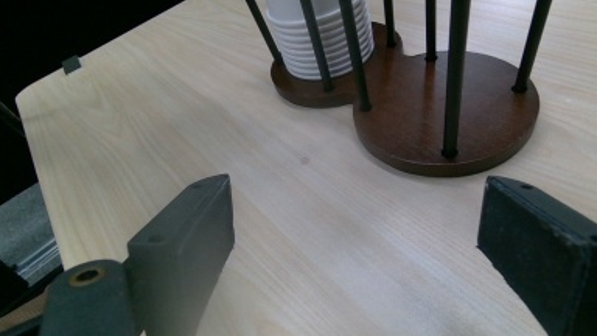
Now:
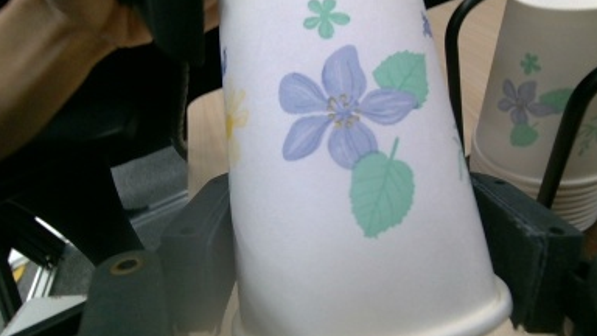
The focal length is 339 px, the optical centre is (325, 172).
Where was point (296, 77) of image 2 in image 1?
out of view
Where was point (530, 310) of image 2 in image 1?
on the gripper
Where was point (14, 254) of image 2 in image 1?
out of view
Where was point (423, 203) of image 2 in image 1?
out of view
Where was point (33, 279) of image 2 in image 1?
out of view
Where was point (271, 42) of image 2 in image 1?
out of view
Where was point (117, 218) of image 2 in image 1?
out of view
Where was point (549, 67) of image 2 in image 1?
out of view
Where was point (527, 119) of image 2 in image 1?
out of view
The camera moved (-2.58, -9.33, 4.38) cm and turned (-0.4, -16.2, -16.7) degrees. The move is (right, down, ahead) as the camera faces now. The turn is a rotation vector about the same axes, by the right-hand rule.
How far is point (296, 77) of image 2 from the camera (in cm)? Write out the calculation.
In image 1: out of view, so can't triangulate
Depth by eye ≈ 5.8 cm
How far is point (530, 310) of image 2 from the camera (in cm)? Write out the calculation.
In image 1: it moves with the camera, so can't triangulate
Depth by eye ≈ 6.3 cm
